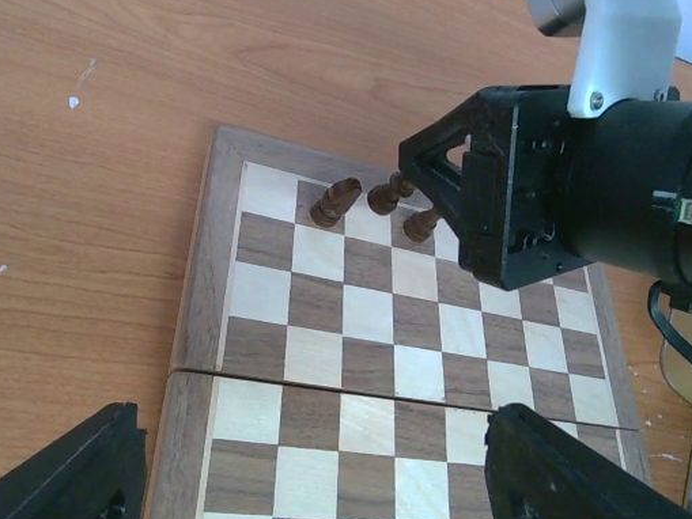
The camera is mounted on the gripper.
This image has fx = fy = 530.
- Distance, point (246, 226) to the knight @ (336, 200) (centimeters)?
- I get 5.0 centimeters.
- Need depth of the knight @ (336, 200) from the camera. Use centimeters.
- That's 28.4 centimeters.
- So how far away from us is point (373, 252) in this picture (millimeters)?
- The camera is 313 millimeters from point (373, 252).
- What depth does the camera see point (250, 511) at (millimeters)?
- Roughly 231 millimeters from the viewpoint.
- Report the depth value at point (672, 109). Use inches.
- 6.5 inches.
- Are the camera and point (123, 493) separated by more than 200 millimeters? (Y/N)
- N
